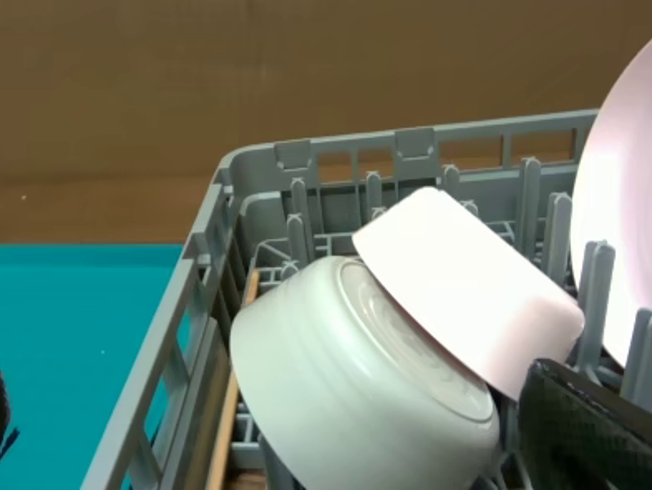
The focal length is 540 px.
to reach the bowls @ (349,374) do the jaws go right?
yes

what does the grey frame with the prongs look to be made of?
plastic

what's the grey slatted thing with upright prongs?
a dish rack

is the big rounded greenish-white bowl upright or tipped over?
tipped over, base showing

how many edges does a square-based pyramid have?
8

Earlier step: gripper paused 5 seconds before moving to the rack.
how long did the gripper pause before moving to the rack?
5 seconds

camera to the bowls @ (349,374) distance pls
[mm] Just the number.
186

